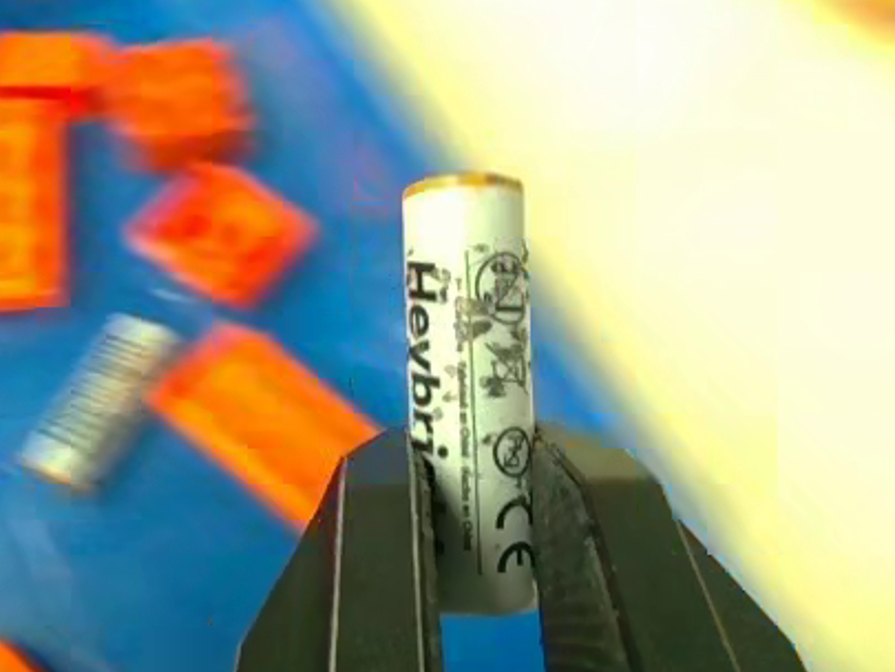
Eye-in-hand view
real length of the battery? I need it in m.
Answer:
0.046 metres
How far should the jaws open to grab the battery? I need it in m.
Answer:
0.013 metres
